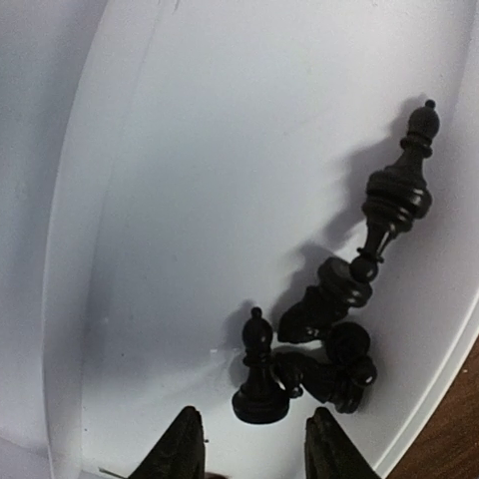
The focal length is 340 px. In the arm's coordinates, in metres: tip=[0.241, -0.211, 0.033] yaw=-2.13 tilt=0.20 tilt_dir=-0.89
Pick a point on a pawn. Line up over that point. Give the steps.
Pawn: at (260, 403)
Going straight down, the gripper lands at: (252, 404)
Error right in the image: about 0.003 m
Error up in the image: about -0.001 m
Image right, in the arm's axes = (cos(yaw), sin(yaw)) = (cos(-2.13), sin(-2.13)) = (-0.531, -0.848)
Image up, in the arm's axes = (-sin(yaw), cos(yaw)) = (0.848, -0.531)
Move = error right * image right + error up * image up = 0.003 * (-0.531, -0.848) + (-0.001) * (0.848, -0.531) = (-0.002, -0.002) m
Goal = tip + move = (0.241, -0.211) + (-0.002, -0.002) = (0.239, -0.213) m
Distance to move = sqrt((-0.002)^2 + (-0.002)^2) = 0.003 m
Already lined up (within 0.02 m)? 0.003 < 0.02, so yes
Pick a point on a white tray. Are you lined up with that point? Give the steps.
White tray: at (150, 167)
Going straight down, the gripper lands at: (252, 404)
Error right in the image: about -0.030 m
Error up in the image: about 0.074 m
Image right, in the arm's axes = (cos(yaw), sin(yaw)) = (cos(-2.13), sin(-2.13)) = (-0.531, -0.848)
Image up, in the arm's axes = (-sin(yaw), cos(yaw)) = (0.848, -0.531)
Move = error right * image right + error up * image up = -0.030 * (-0.531, -0.848) + 0.074 * (0.848, -0.531) = (0.079, -0.014) m
Goal = tip + move = (0.241, -0.211) + (0.079, -0.014) = (0.320, -0.225) m
Distance to move = sqrt(0.079^2 + (-0.014)^2) = 0.080 m
Lined up (within 0.02 m)? 0.080 >= 0.02, so no
